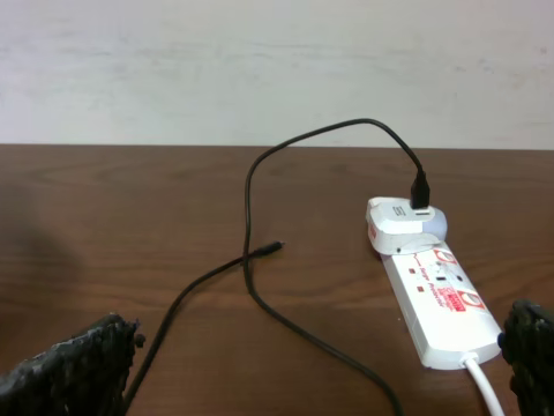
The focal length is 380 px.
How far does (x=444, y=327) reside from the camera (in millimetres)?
269

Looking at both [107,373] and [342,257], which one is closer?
[107,373]

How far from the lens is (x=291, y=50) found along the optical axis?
53.2cm

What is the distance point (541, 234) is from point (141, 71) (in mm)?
569

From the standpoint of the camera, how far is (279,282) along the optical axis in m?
0.347

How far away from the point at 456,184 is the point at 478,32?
21.8 centimetres

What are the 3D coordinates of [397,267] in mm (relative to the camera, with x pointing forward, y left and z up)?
(329, -108, -53)

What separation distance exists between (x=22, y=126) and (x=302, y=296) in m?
0.542

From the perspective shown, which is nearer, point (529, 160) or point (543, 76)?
point (543, 76)

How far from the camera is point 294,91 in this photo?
561 millimetres

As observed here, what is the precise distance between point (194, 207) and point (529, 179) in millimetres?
470

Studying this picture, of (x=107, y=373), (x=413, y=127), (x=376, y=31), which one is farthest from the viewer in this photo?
(x=413, y=127)

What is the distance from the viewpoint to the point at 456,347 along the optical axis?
0.258 m

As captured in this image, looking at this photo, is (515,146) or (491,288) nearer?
(491,288)

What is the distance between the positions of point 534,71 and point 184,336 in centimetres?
59.7

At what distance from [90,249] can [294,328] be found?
0.229 m

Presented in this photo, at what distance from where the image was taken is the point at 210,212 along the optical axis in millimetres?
450

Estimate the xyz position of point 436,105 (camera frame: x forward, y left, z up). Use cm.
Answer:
(56.3, -24.9, 15.9)

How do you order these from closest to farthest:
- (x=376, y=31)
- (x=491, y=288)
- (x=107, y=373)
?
(x=107, y=373)
(x=491, y=288)
(x=376, y=31)

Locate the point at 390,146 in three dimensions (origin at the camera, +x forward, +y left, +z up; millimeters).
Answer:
(606, -188, 102)

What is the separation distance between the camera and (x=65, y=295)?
33.9 centimetres

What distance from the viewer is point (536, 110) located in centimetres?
55.8

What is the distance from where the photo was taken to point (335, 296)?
1.087 feet
